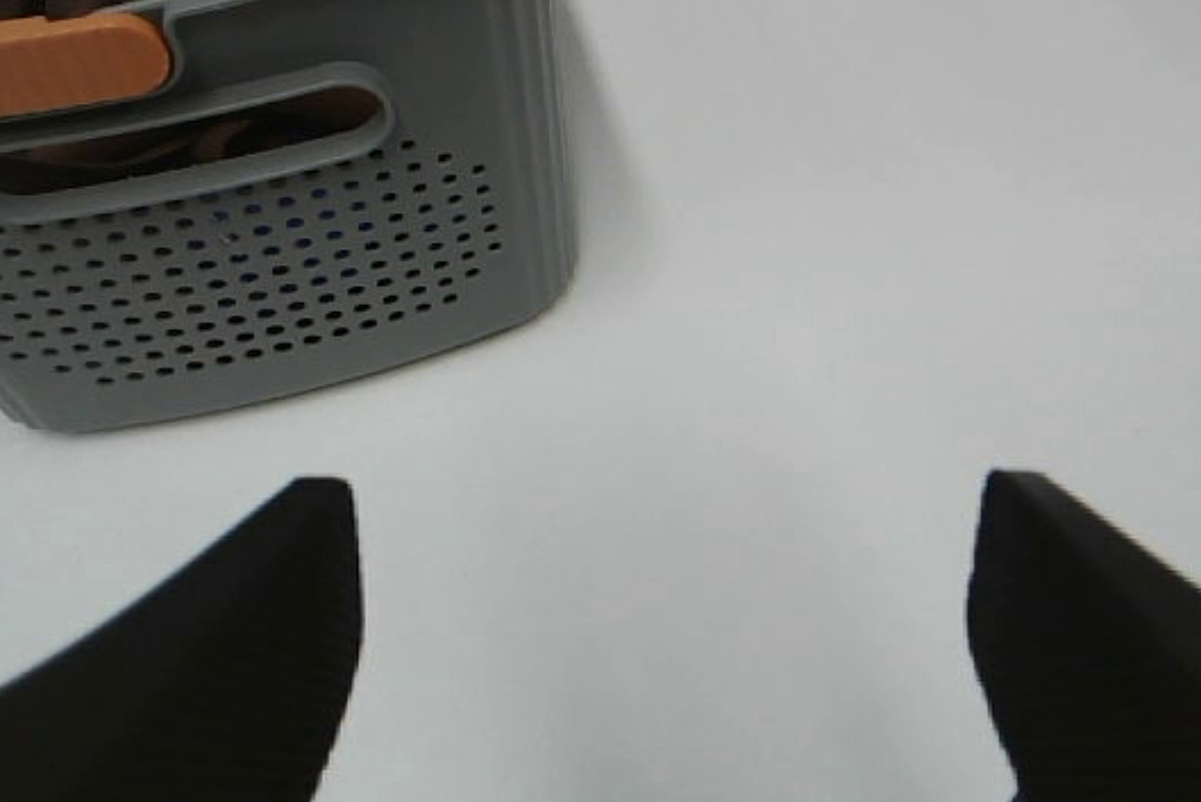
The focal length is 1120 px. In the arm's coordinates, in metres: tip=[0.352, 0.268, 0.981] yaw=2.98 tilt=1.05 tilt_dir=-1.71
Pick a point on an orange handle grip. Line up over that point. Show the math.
Orange handle grip: pixel (28, 64)
Spot straight below the gripper: below the image
Gap right in the image ≈ -0.164 m
Gap up in the image ≈ 0.172 m
Image right, in the arm's axes = (cos(yaw), sin(yaw)) = (cos(2.98), sin(2.98)) = (-0.987, 0.161)
Image up, in the arm's axes = (-sin(yaw), cos(yaw)) = (-0.161, -0.987)
Move = gap right × image right + gap up × image up = -0.164 × (-0.987, 0.161) + 0.172 × (-0.161, -0.987) = (0.134, -0.196) m
Goal = tip + move = (0.352, 0.268) + (0.134, -0.196) = (0.486, 0.072) m
Length of the move = √(0.134² + (-0.196)²) = 0.237 m
Lined up already (within 0.02 m)? 0.237 ≥ 0.02, so no
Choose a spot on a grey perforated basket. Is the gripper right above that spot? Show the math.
Grey perforated basket: pixel (225, 285)
Spot straight below the gripper: below the image
Gap right in the image ≈ -0.149 m
Gap up in the image ≈ 0.182 m
Image right, in the arm's axes = (cos(yaw), sin(yaw)) = (cos(2.98), sin(2.98)) = (-0.987, 0.161)
Image up, in the arm's axes = (-sin(yaw), cos(yaw)) = (-0.161, -0.987)
Move = gap right × image right + gap up × image up = -0.149 × (-0.987, 0.161) + 0.182 × (-0.161, -0.987) = (0.118, -0.204) m
Goal = tip + move = (0.352, 0.268) + (0.118, -0.204) = (0.470, 0.064) m
Length of the move = √(0.118² + (-0.204)²) = 0.236 m
Lined up (within 0.02 m)? 0.236 ≥ 0.02, so no
